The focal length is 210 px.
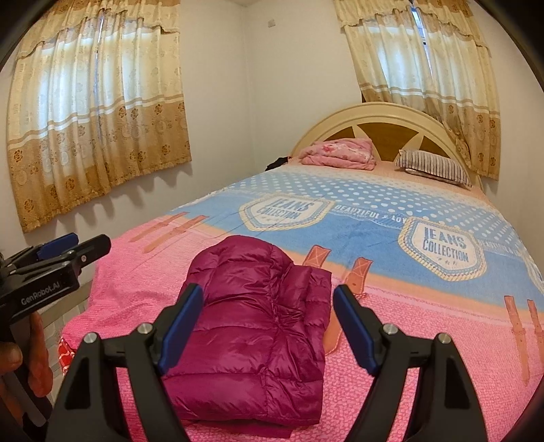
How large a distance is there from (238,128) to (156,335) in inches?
90.95

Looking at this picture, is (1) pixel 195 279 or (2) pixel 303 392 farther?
(1) pixel 195 279

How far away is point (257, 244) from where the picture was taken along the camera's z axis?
0.359 metres

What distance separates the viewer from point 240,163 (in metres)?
2.232

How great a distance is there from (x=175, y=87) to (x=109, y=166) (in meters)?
0.818

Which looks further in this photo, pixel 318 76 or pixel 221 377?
pixel 318 76

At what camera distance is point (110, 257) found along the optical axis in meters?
0.539

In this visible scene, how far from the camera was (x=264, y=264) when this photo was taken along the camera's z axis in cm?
33.2

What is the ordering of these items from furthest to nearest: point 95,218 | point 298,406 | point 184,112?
point 184,112 > point 95,218 > point 298,406

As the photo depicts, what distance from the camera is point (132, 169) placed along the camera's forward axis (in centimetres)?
117.9

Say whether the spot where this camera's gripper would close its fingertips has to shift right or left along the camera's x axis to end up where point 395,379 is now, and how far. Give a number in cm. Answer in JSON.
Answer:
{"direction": "right", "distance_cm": 4.3}

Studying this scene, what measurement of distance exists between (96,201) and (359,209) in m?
1.604

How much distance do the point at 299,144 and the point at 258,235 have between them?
1.689 meters

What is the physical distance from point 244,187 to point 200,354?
92.5cm

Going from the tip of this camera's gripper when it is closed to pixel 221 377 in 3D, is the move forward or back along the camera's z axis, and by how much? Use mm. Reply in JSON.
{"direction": "forward", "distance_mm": 47}

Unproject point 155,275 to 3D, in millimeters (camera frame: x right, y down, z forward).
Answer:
(-275, 110, 459)

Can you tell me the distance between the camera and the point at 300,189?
98.7 cm

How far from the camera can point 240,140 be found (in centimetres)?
213.7

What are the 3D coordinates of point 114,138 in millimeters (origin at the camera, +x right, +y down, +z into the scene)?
(-1048, -644, 1049)

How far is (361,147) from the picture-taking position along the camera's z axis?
147.1 centimetres

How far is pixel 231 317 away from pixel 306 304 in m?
0.105

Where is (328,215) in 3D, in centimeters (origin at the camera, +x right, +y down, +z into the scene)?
(21.4, -5.6, 68.5)

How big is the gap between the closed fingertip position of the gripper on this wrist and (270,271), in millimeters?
202

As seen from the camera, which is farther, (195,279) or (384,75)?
(384,75)

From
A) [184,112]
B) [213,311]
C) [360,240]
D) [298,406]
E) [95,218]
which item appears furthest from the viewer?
[184,112]

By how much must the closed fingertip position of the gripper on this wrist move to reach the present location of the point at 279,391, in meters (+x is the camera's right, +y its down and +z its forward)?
(0.013, 0.128, 0.038)

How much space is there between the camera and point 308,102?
176.5 cm
